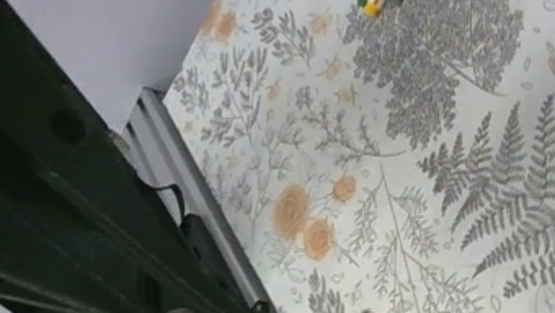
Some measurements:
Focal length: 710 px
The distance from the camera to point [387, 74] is 18 in.
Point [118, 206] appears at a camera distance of 7 in.
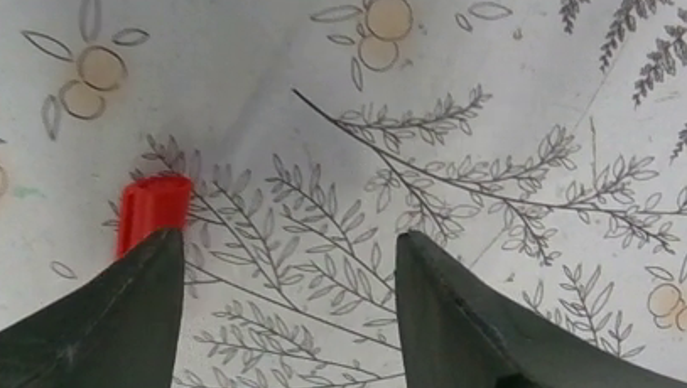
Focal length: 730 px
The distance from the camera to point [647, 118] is 7 in.
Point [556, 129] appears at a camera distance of 7 in.
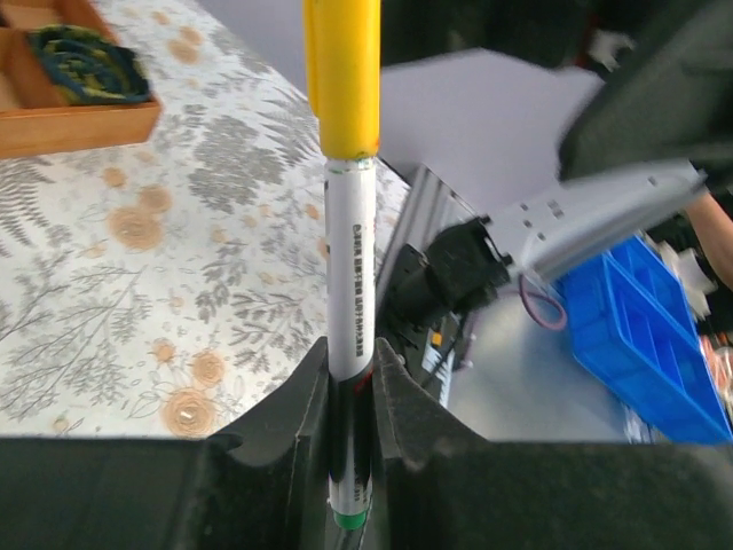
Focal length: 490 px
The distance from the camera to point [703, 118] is 5 in.
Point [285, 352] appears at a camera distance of 18 in.
